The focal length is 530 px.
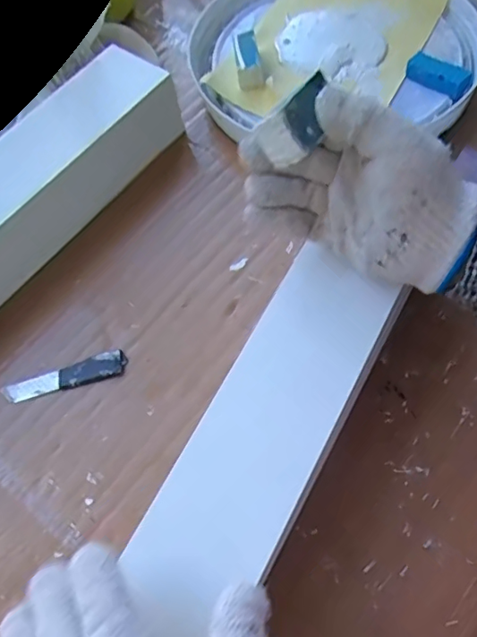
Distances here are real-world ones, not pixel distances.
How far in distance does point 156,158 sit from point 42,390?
0.877ft

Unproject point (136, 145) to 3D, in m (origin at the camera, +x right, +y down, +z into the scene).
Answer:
(-0.099, -0.170, 0.551)

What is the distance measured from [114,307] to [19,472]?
15.8 cm

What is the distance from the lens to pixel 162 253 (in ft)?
1.706

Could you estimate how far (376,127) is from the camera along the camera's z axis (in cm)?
30.0

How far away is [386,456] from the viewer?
1.269 feet

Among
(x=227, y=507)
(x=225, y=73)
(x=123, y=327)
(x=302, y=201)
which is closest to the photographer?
(x=227, y=507)

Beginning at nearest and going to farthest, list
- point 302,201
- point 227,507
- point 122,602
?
point 122,602, point 227,507, point 302,201

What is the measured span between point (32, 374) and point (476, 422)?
1.212 feet

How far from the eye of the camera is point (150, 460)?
0.419 meters

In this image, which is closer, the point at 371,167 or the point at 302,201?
the point at 371,167

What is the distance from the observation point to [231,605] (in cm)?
25.2

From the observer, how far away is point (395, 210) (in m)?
0.306

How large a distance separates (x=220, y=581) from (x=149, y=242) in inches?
12.92

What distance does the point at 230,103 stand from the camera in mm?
565

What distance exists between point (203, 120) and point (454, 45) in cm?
28.8

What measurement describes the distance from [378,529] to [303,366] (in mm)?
131

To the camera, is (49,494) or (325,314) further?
(49,494)

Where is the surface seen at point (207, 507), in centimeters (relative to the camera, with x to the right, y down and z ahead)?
(-2.0, 12.3, 33.8)

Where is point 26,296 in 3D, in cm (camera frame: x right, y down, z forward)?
(-19.8, -1.8, 52.3)

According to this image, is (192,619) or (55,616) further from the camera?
(192,619)

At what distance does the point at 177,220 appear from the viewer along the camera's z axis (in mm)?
539

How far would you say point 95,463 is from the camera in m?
0.424
